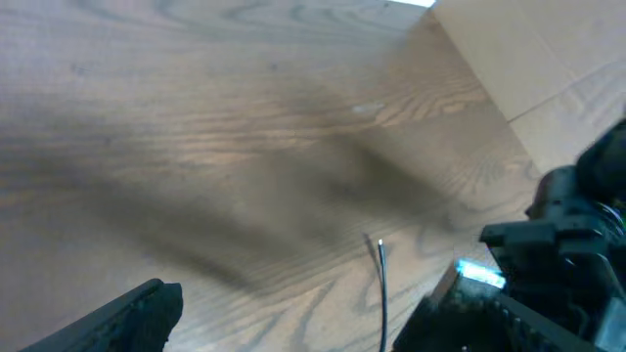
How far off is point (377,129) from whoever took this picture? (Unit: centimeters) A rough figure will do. Around 55 centimeters.
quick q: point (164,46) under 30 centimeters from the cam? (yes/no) No.
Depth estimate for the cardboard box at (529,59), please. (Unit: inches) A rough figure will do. Around 30 inches.
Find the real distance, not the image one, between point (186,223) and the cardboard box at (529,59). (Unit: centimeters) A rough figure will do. Around 84 centimeters.
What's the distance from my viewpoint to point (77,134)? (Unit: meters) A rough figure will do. Around 0.32 meters.
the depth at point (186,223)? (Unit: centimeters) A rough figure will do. Around 33 centimeters.
